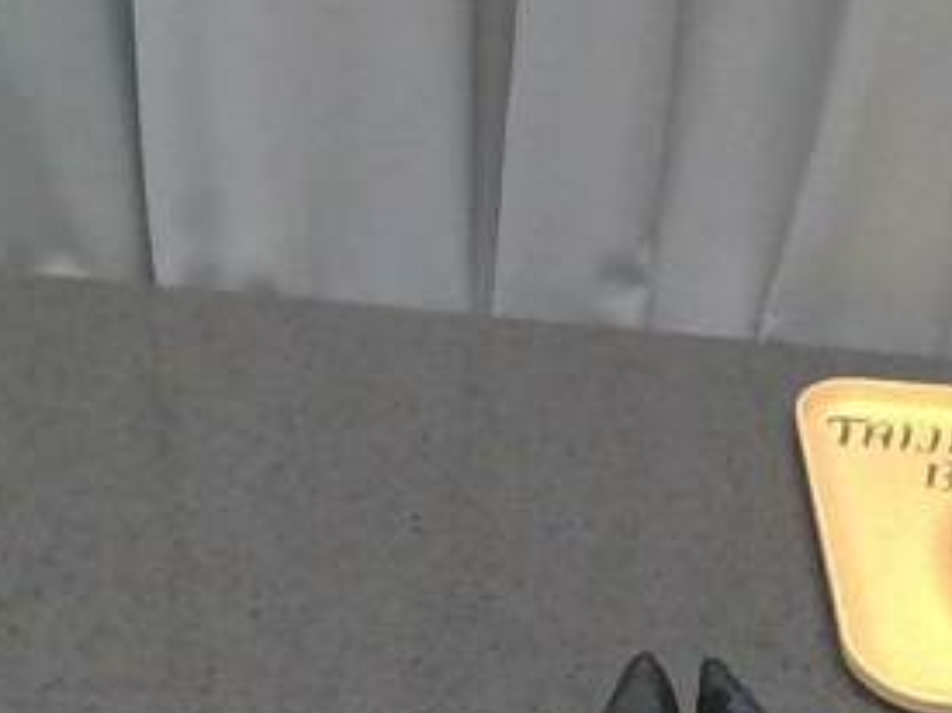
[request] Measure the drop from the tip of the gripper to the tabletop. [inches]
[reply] Approx. 10.9 inches.
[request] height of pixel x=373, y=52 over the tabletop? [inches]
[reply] Approx. 5.6 inches.
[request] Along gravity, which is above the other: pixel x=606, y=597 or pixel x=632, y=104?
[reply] Pixel x=632, y=104.
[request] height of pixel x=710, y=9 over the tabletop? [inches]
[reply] Approx. 6.9 inches.
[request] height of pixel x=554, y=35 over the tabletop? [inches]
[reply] Approx. 6.3 inches.
